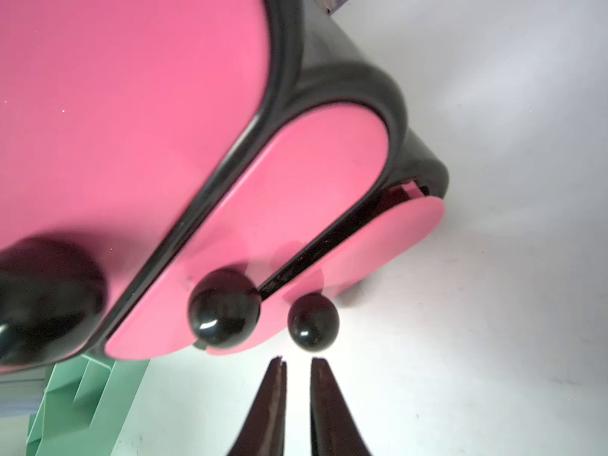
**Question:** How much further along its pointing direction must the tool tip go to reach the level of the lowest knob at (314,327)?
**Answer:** About 31 mm

